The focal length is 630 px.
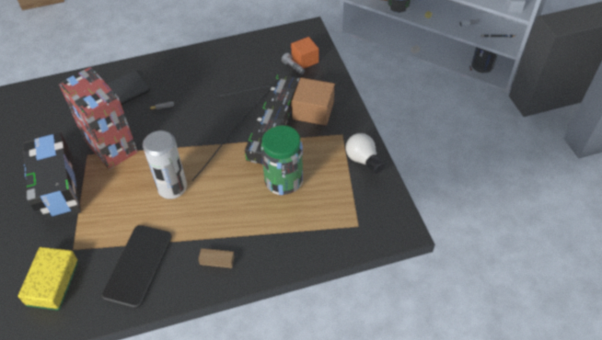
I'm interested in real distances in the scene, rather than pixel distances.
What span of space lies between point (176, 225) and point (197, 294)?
13.8 centimetres

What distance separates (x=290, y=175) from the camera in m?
1.074

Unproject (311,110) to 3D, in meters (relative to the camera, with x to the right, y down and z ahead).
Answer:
(0.020, -0.113, 1.194)

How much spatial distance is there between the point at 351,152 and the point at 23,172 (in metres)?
0.609

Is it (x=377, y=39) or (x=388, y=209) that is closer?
(x=388, y=209)

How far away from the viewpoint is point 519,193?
6.463 ft

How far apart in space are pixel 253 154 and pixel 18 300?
0.459 m

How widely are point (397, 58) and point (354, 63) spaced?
16.0 centimetres

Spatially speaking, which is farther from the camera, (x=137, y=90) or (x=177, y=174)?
(x=137, y=90)

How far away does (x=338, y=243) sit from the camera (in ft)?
3.489

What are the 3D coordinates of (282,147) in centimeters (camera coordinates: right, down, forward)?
(-3.1, -3.7, 103.5)

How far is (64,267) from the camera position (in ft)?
3.283

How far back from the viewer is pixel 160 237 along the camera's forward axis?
3.489ft

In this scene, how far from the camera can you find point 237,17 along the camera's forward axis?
2.488 m

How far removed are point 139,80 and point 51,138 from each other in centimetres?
24.6

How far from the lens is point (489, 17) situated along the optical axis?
2214 mm

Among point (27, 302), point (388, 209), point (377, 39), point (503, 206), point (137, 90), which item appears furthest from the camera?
point (377, 39)

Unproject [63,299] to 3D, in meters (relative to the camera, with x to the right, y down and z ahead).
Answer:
(-0.381, 0.208, 1.006)

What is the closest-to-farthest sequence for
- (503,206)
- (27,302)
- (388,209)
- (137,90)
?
(27,302) → (388,209) → (137,90) → (503,206)

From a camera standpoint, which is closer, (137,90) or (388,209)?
(388,209)

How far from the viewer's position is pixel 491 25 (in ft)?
7.189

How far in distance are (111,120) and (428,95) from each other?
1389 mm

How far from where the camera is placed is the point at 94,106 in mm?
1043
